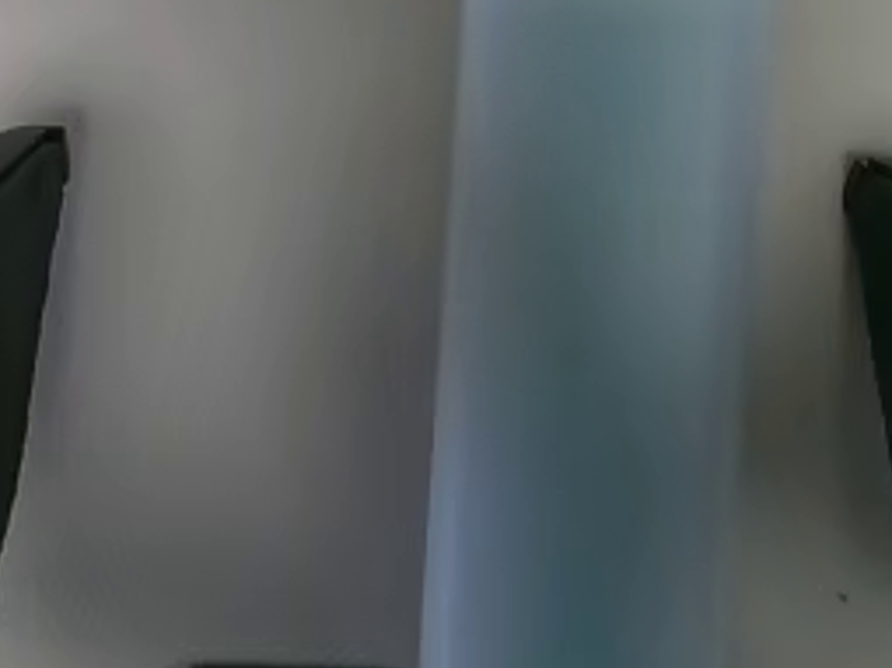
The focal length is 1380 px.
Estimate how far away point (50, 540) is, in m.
0.122
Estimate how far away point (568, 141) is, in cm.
10.9
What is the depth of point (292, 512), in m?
0.120
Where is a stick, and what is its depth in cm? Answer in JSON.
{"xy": [617, 141], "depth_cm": 10.8}
